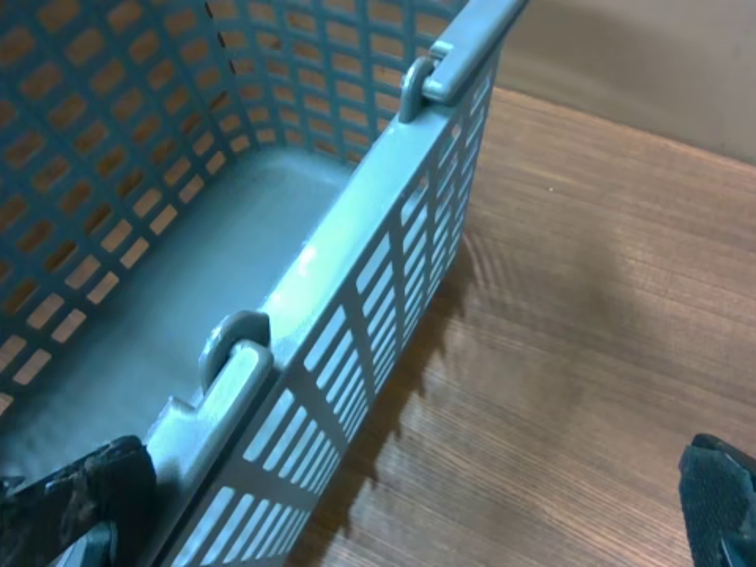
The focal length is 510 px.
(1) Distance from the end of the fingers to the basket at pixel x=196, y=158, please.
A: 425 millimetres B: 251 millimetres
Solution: A
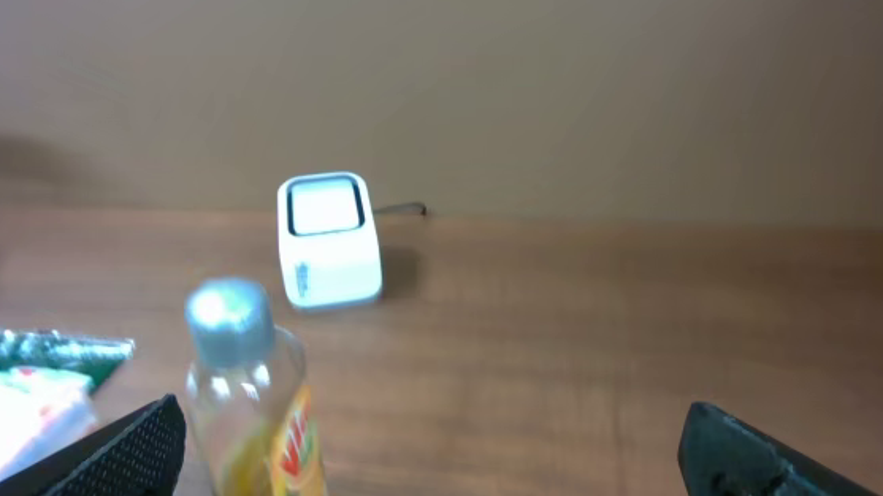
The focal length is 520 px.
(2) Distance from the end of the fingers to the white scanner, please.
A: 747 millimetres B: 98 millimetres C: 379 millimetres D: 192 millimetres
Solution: C
